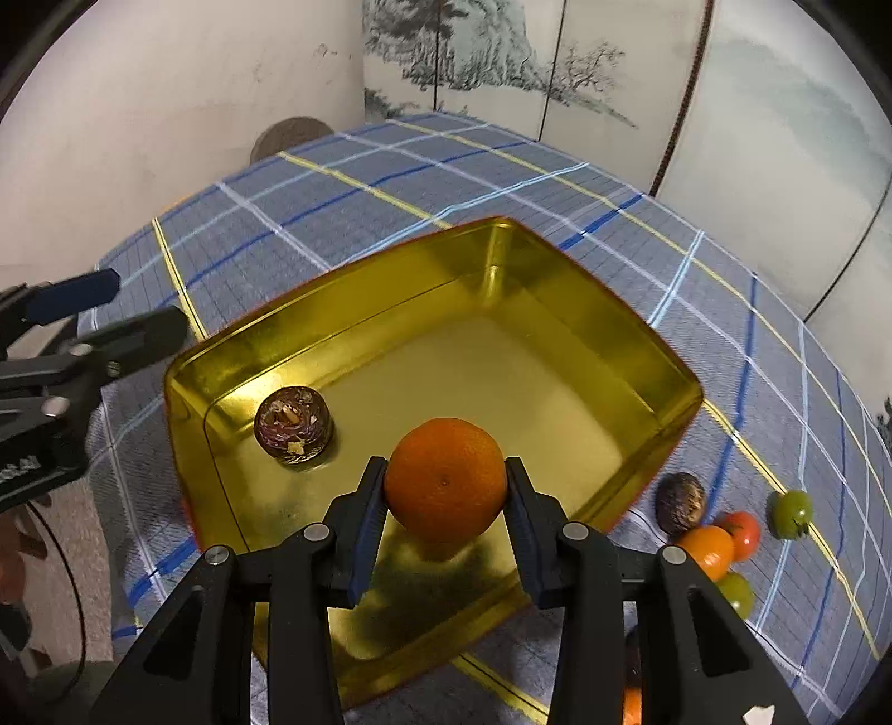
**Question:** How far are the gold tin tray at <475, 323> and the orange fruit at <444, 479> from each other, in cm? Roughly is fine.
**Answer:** approximately 14 centimeters

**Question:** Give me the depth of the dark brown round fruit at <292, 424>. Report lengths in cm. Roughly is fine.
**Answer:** approximately 15 centimeters

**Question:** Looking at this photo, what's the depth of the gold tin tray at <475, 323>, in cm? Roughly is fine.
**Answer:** approximately 22 centimeters

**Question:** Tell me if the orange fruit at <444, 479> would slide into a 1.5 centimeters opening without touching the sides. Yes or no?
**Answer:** no

